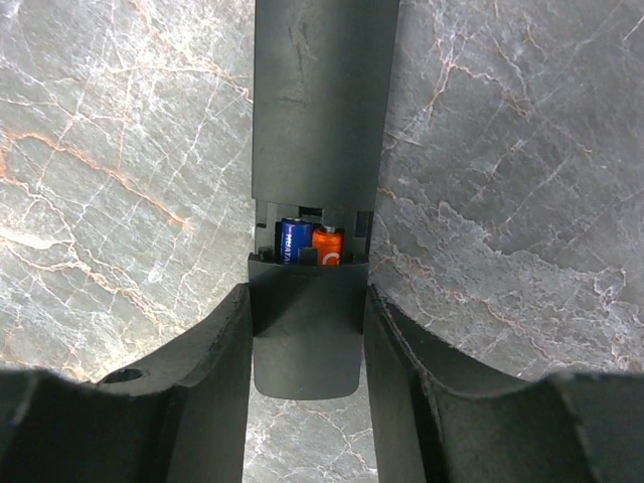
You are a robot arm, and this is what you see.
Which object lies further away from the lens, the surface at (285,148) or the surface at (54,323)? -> the surface at (54,323)
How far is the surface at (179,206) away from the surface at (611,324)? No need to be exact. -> ~16 cm
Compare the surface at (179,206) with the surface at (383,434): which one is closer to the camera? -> the surface at (383,434)
